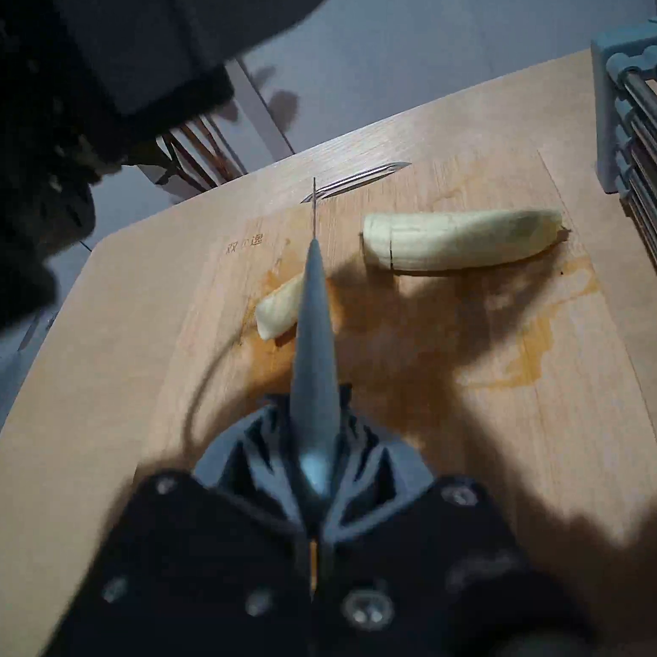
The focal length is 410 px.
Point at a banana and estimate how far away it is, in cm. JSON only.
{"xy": [456, 239], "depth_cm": 20.3}
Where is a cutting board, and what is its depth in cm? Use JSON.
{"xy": [498, 368], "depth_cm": 17.6}
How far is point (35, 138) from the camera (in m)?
0.076
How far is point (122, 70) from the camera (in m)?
0.075
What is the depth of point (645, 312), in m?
0.174
